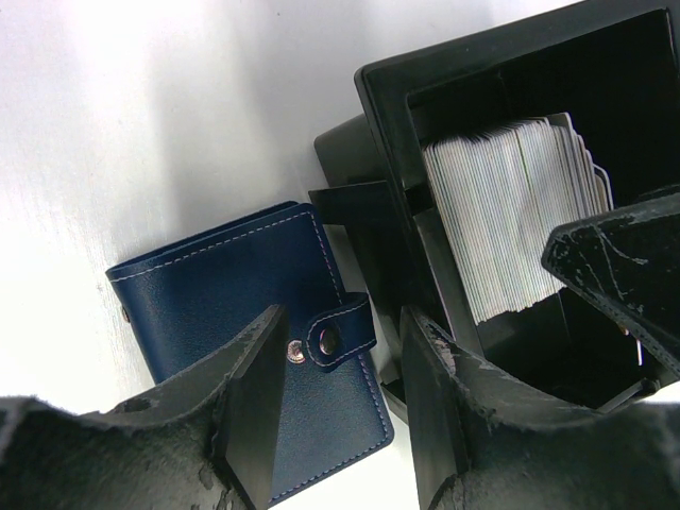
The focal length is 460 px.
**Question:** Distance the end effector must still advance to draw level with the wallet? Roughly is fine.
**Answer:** 1 cm

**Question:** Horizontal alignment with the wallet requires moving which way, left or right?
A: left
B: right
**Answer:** A

